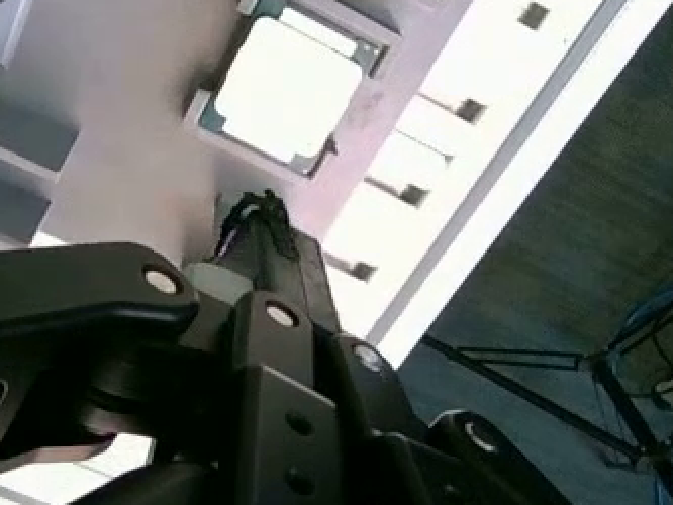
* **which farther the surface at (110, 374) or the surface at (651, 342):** The surface at (651, 342)
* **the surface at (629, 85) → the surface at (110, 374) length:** 122.7 centimetres
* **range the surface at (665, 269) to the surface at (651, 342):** 12.2 centimetres
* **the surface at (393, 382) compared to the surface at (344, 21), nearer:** The surface at (393, 382)
